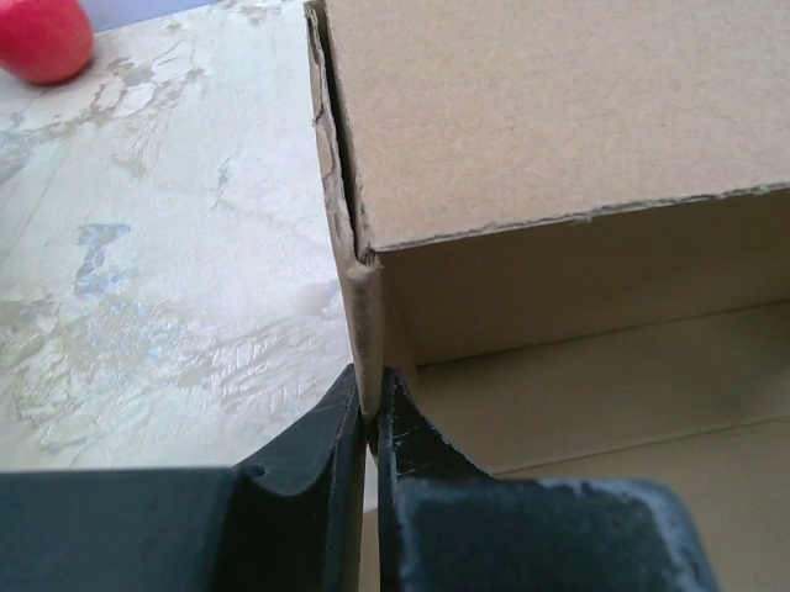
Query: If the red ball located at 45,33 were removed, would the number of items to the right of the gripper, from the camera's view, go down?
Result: no
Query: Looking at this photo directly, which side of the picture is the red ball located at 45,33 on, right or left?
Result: left
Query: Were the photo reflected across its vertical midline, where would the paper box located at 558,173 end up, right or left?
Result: left
